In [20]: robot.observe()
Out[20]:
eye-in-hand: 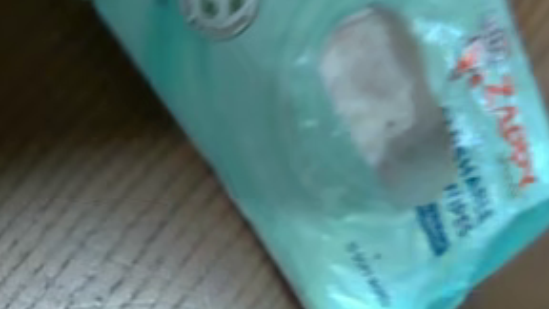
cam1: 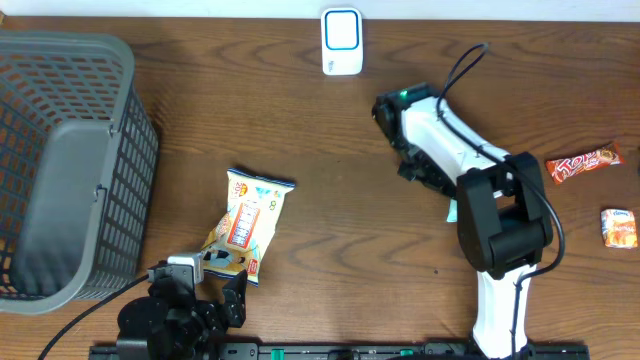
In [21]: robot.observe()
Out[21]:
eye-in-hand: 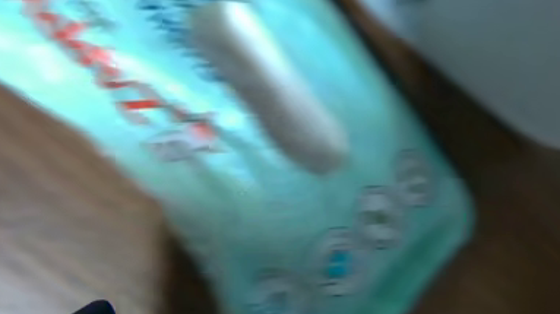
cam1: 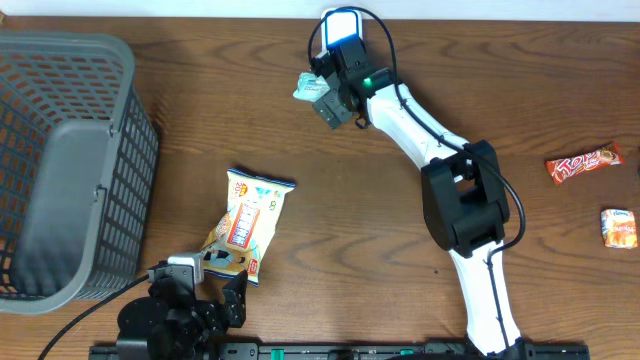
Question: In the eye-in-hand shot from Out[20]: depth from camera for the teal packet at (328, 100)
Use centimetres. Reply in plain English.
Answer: From the lens, the teal packet at (328, 100) is about 12.3 centimeters away.

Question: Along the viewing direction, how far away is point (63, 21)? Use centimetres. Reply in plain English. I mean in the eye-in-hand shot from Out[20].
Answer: The photo places point (63, 21) at a depth of 12.2 centimeters.

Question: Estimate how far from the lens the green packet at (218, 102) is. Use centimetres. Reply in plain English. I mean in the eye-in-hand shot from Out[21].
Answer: Measured from the camera, the green packet at (218, 102) is 12.8 centimeters away.

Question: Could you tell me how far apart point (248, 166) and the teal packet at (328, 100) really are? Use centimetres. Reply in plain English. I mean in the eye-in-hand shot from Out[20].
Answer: Point (248, 166) and the teal packet at (328, 100) sit about 2.1 centimeters from each other.

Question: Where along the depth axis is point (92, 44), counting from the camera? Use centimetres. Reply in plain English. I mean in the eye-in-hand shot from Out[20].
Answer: Point (92, 44) has a depth from the camera of 12.5 centimeters.

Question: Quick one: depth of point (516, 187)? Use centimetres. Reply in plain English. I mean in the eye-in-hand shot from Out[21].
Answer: The z-distance from the camera to point (516, 187) is 13.9 centimeters.

